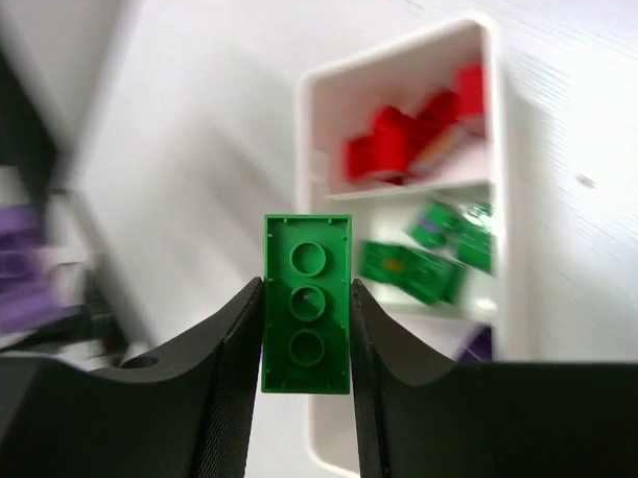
Query: Next: point (468, 308) or the flat green plastic brick near (306, 305), which is closer to the camera?
Result: the flat green plastic brick near (306, 305)
Query: What distance separates point (143, 188) from the camera?
Result: approximately 64.6 cm
Query: Using depth, how far is point (367, 369) from the flat green plastic brick near (306, 305)?
Result: approximately 6.2 cm
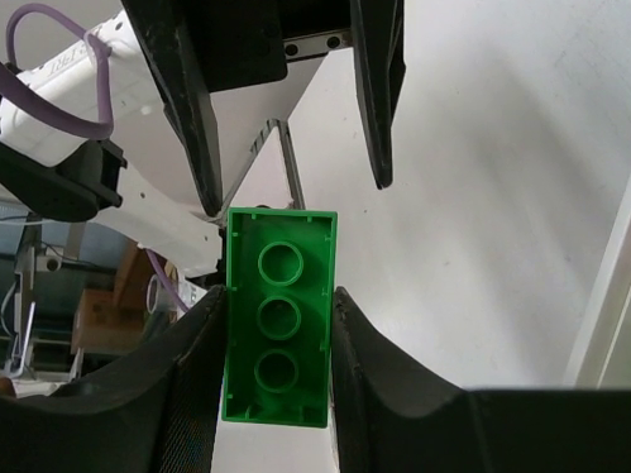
Query: Next: the green brick near (280, 316) or point (94, 356), which is closer to the camera?
Result: the green brick near (280, 316)
Query: What distance separates point (202, 58) from the camera?
Result: approximately 22.0 cm
Query: Using depth, how far is the green brick near (280, 316) from point (151, 230)?
Result: approximately 43.8 cm
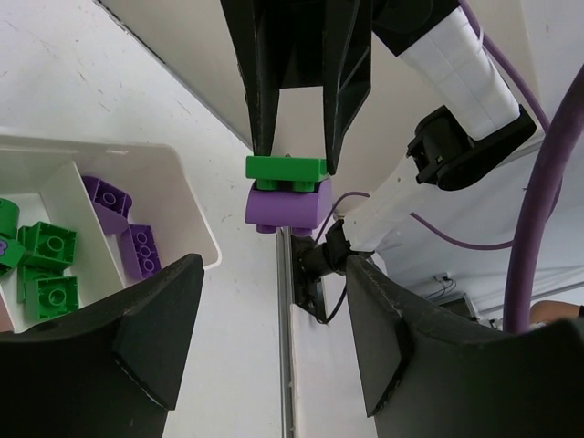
Query: Next: point (154, 15) or the purple brick near (286, 205), which is closer to the camera?
Result: the purple brick near (286, 205)
Query: What distance separates point (241, 303) from the camera?
Result: approximately 52.8 cm
Query: Using depth, how far is the purple brick near (286, 205) from point (154, 15)?
Result: approximately 65.6 cm
